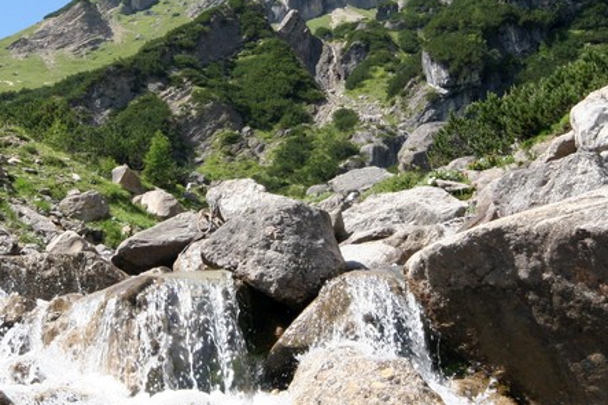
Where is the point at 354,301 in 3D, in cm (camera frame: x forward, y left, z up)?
(1323, -76, -152)

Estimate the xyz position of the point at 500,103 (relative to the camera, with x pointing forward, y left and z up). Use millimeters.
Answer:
(37461, -8510, 4383)

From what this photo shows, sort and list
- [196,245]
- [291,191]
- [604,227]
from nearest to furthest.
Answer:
1. [604,227]
2. [196,245]
3. [291,191]

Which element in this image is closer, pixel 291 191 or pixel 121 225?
pixel 121 225

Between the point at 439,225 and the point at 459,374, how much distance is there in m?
8.49

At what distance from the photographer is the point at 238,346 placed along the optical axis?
14.0 metres

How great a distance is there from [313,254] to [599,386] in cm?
510

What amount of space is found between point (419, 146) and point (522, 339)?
5409 centimetres

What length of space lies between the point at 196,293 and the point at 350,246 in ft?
19.1

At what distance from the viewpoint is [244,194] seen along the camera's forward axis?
21.2m

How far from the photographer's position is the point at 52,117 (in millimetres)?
68867

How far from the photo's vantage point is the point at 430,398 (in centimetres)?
1046

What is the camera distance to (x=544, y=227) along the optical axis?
11.4 metres

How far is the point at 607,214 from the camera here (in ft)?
36.3

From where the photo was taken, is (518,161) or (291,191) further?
(291,191)

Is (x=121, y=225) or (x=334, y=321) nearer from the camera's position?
(x=334, y=321)

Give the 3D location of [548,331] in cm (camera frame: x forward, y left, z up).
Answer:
(1144, -315, -166)

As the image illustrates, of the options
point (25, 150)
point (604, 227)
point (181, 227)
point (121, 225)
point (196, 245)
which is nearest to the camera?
point (604, 227)

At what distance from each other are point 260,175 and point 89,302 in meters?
62.6

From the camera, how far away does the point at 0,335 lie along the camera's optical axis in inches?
576

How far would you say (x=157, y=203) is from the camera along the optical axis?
30.9 m

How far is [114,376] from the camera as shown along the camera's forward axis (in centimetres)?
1345

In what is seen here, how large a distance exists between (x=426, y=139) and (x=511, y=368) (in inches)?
2177
